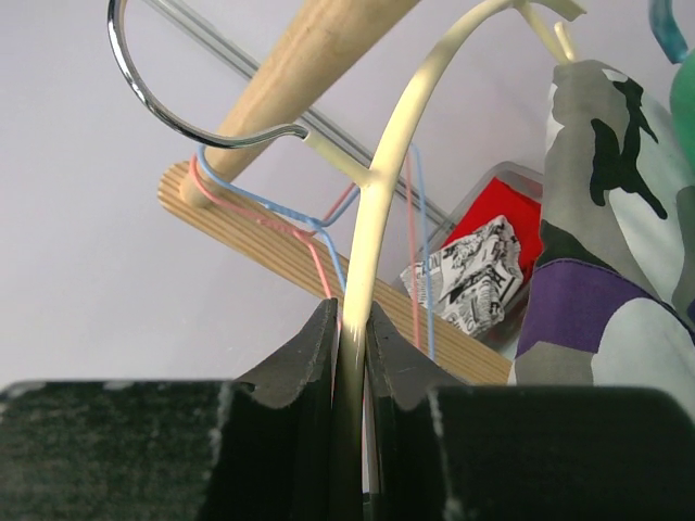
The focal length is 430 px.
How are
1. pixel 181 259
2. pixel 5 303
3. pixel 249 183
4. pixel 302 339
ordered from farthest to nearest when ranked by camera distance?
pixel 249 183 → pixel 181 259 → pixel 5 303 → pixel 302 339

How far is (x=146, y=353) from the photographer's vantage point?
0.69 metres

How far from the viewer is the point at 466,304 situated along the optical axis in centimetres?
67.2

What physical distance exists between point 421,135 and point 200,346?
58.8cm

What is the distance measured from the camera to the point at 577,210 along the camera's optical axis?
20.2 cm

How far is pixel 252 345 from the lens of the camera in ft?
2.57

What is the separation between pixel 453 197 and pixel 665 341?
2.793ft

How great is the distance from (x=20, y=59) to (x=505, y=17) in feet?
2.43

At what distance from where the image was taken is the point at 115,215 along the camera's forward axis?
69.3 centimetres

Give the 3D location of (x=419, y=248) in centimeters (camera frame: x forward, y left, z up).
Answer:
(104.3, -16.5, 3.8)

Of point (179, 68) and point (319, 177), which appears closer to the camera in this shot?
point (179, 68)

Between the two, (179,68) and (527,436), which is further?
(179,68)

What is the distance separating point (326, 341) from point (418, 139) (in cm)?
83.3

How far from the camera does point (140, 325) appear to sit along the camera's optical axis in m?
0.69

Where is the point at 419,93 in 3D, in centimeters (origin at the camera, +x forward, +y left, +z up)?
(13.6, -2.2, 5.5)

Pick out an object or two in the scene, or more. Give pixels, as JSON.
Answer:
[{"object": "cream hanger", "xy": [375, 206]}]

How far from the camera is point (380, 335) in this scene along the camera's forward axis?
0.11 m

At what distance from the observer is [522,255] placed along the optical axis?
0.68 metres
